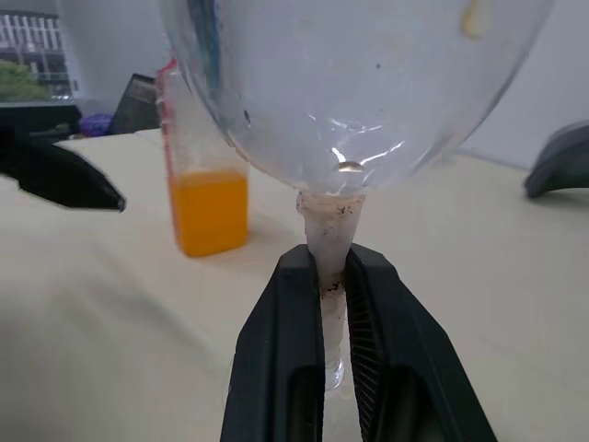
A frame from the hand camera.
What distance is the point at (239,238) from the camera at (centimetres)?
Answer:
29.7
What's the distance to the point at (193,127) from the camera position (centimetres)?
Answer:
24.2
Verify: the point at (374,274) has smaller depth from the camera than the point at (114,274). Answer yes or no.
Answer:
Yes.
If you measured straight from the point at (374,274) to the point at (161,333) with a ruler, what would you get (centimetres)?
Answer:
16.6
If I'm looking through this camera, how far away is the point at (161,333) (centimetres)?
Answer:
20.6
